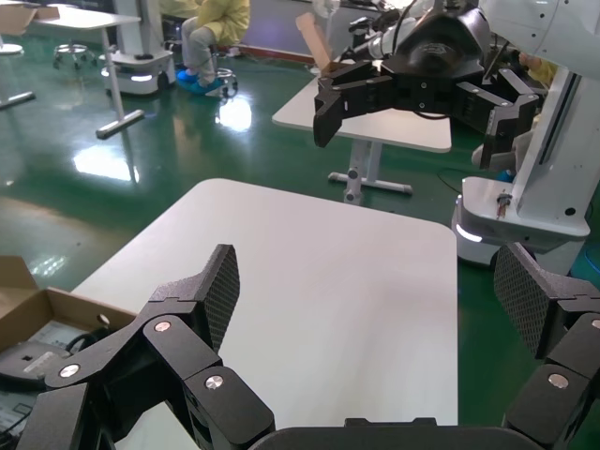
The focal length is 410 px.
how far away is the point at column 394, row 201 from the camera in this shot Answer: 2.48 m.
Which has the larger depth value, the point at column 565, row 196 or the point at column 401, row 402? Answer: The point at column 565, row 196.
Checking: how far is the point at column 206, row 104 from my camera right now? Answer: 3.64 m.
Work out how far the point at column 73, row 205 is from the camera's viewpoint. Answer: 2.21 m.
